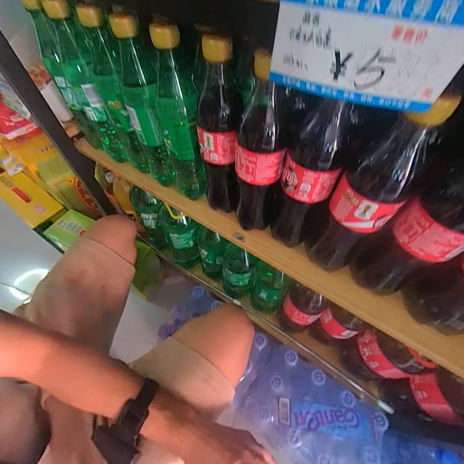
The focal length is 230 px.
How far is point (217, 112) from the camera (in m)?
0.292
